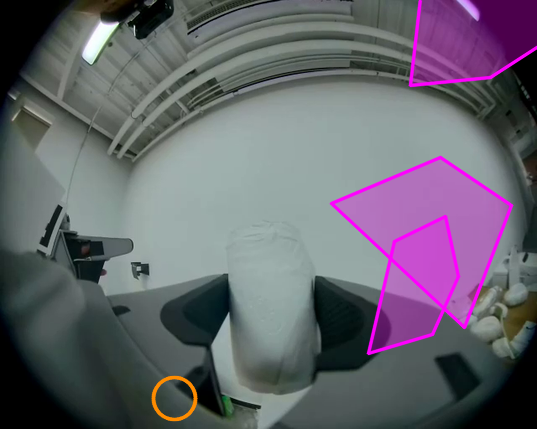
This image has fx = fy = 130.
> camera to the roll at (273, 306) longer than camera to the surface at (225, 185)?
nope
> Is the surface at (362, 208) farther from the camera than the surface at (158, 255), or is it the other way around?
Of the surface at (362, 208) and the surface at (158, 255), the more remote from the camera is the surface at (158, 255).
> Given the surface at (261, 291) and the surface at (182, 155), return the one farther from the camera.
For the surface at (261, 291) versus the surface at (182, 155), the deeper object is the surface at (182, 155).
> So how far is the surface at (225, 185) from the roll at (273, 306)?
The 3D distance between the surface at (225, 185) and the roll at (273, 306) comes to 72.1cm.
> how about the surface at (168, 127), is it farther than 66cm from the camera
yep
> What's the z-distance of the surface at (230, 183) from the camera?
From the lens, the surface at (230, 183) is about 69.3cm away.
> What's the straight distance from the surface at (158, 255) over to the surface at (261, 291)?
As the crow flies, the surface at (158, 255) to the surface at (261, 291) is 108.0cm.
